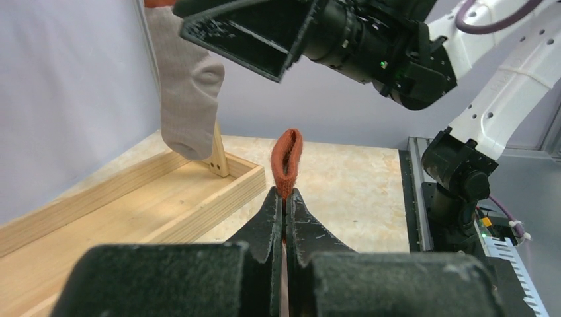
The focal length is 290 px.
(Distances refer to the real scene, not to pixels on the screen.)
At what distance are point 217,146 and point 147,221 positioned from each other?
0.193 m

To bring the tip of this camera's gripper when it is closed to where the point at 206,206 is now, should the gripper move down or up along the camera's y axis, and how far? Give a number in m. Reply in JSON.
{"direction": "down", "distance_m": 0.060}

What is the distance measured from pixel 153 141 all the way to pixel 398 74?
722 mm

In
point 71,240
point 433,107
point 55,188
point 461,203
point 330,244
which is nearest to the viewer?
point 330,244

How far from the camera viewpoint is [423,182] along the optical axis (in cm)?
55.9

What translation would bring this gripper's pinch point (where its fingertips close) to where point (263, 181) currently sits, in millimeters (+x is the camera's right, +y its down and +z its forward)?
(-43, 27, 428)

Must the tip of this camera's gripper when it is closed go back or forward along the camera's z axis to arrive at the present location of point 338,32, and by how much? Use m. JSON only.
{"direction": "forward", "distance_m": 0.110}

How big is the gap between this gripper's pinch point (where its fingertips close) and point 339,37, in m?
0.179

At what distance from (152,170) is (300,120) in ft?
1.332

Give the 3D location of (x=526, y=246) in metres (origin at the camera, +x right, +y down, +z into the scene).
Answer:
(0.366, 0.133, 0.427)

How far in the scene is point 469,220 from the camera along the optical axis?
438 mm

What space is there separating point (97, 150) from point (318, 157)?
546 millimetres

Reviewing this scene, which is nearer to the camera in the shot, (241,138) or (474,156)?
(474,156)

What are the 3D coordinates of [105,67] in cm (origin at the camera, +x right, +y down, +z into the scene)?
(-44.5, -22.6, 70.2)

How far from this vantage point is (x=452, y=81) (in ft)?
1.017

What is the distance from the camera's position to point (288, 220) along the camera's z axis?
9.9 centimetres

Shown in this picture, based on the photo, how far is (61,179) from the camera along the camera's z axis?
0.625 meters

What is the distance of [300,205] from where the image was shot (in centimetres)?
11.6

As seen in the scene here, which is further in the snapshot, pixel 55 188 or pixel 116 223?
pixel 55 188

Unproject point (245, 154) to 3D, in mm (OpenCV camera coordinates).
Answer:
(-101, -9, 720)

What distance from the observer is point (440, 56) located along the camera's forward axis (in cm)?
29.5

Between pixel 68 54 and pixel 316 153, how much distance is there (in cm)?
59.7

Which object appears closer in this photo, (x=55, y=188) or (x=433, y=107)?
(x=55, y=188)

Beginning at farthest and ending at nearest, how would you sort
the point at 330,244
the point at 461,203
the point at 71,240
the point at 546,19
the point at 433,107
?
the point at 433,107 > the point at 71,240 > the point at 461,203 > the point at 546,19 > the point at 330,244

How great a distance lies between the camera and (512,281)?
0.371 metres

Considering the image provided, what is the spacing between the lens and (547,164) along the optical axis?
61.4 centimetres

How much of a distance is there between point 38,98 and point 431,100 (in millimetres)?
708
